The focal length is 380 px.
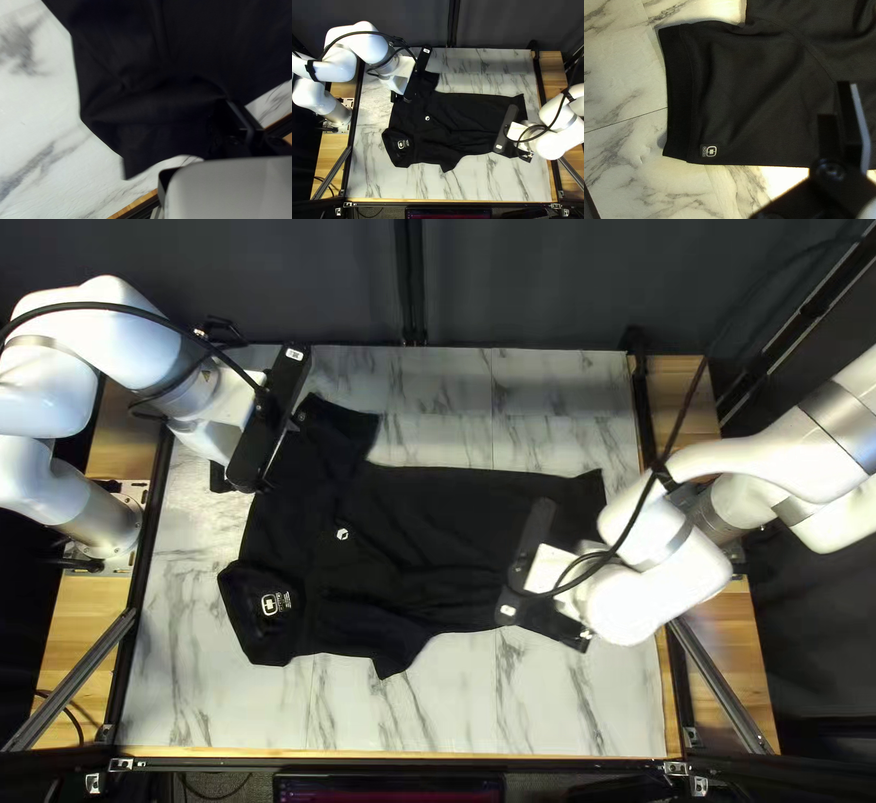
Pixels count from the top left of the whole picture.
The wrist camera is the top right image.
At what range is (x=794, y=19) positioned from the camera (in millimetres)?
412

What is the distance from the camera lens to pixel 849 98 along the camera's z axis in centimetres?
12.3

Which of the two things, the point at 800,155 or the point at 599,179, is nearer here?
the point at 800,155

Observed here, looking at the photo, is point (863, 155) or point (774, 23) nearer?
point (863, 155)

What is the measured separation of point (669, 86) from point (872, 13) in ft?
0.795

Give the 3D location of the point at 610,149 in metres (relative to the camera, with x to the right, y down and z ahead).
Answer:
(-0.142, 0.048, 0.507)

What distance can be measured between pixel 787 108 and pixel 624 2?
8.64 inches

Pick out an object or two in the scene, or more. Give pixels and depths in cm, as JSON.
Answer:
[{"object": "sleeve", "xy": [743, 91], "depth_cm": 44.4}]

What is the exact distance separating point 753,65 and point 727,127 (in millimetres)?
79

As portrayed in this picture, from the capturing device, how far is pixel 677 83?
45.8cm

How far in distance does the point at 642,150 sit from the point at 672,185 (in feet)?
0.184

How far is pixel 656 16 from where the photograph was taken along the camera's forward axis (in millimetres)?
453

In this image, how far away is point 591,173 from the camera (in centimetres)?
52.1

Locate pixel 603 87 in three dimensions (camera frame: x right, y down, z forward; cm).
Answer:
(-14.6, -2.7, 49.0)

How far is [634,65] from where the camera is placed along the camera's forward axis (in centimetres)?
47.4

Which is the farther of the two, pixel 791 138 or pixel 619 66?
pixel 619 66

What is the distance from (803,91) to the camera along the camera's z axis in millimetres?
426

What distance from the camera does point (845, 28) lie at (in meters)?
0.400
